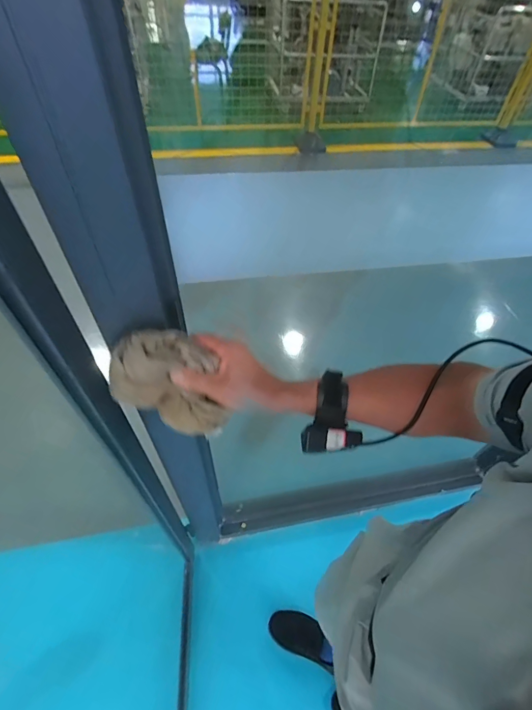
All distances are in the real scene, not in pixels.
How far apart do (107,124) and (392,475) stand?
4.701ft

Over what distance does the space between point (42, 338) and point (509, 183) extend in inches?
21.99

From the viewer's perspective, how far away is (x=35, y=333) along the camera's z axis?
342 mm

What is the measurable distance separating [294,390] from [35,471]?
228.2 cm

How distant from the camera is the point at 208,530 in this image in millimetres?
1289

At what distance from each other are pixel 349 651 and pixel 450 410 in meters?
0.316

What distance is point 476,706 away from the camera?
24.1 cm

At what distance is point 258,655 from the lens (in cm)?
113.2

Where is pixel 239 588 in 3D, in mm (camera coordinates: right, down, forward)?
(-87, 769, 1232)

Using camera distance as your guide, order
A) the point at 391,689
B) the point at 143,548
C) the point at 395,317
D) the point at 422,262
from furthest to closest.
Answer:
the point at 143,548 > the point at 395,317 > the point at 422,262 > the point at 391,689

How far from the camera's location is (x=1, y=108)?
0.866 ft

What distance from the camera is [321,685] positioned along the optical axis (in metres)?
1.099

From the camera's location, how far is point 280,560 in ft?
4.228

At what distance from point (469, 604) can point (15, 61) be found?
491mm

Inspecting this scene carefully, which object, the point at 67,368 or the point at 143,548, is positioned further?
the point at 143,548

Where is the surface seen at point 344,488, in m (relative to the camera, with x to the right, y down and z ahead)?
(0.301, 0.510, 1.412)

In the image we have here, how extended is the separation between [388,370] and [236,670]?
113.6 centimetres

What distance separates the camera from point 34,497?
2.165 metres

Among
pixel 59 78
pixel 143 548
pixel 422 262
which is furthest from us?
pixel 143 548

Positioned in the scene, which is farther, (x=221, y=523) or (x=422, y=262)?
(x=221, y=523)

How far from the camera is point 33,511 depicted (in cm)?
214.8

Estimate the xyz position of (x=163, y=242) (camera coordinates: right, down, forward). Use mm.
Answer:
(-111, -123, 406)

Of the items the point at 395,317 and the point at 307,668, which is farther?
the point at 307,668
